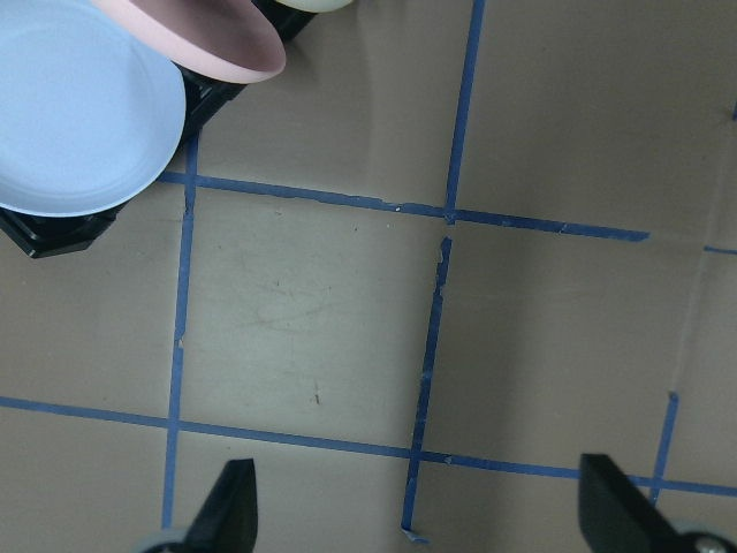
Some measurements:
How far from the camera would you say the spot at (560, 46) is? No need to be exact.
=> Roughly 47 cm
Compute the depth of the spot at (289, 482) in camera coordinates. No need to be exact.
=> Roughly 54 cm
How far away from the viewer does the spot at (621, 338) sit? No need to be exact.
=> Roughly 51 cm
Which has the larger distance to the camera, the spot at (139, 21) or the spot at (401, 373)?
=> The spot at (401, 373)
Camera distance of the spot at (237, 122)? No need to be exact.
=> Roughly 48 cm
